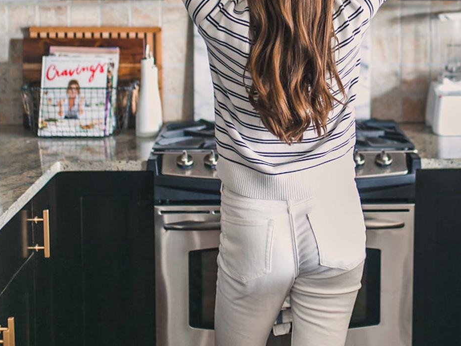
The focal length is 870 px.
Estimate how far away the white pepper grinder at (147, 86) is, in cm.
288.5
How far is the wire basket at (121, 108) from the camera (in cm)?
284.4
